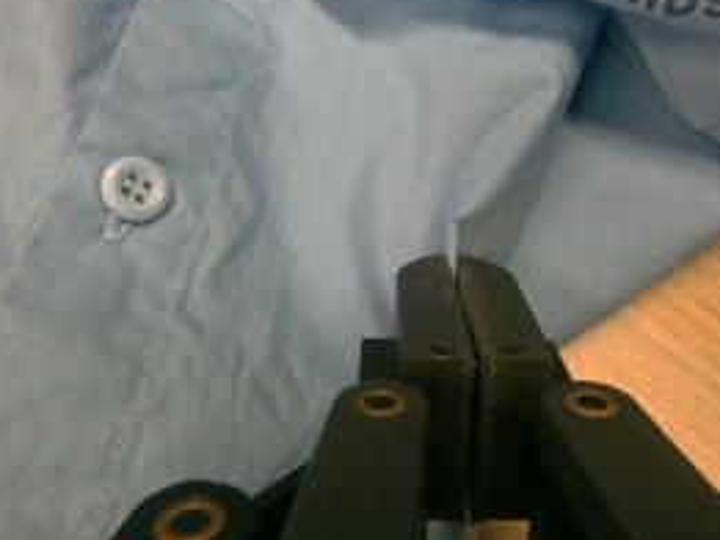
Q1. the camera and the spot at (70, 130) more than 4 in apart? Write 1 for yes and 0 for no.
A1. 1

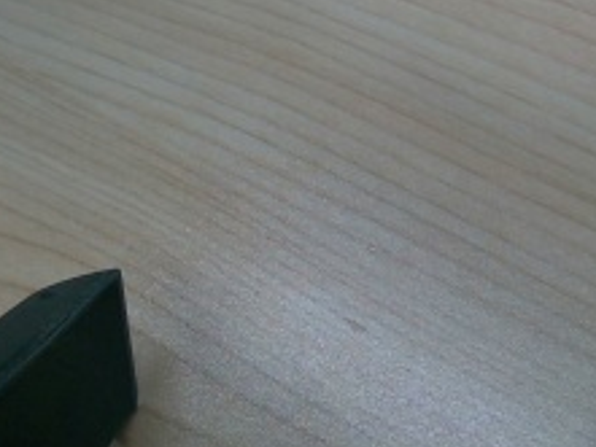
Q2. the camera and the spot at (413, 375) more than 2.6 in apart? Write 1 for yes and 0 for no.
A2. 1

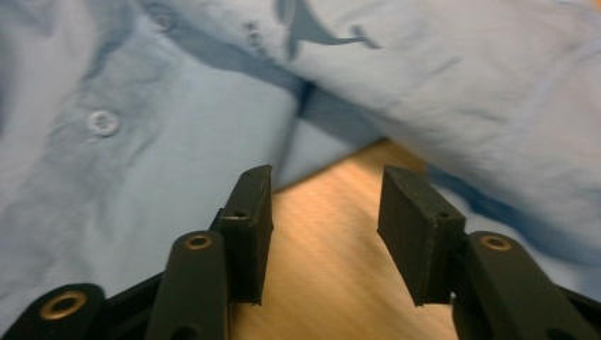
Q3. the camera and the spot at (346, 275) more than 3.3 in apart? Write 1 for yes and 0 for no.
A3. 1

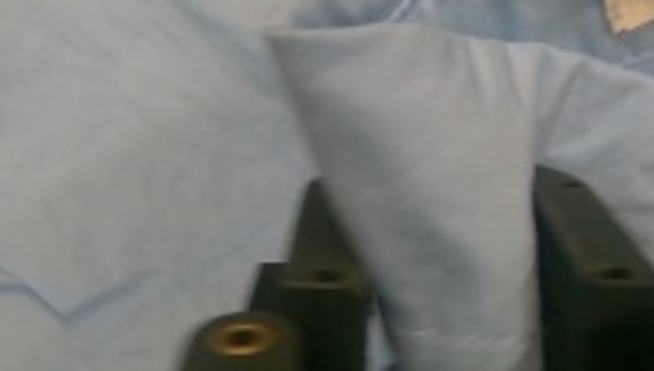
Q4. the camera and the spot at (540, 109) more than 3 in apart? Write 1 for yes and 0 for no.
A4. 1

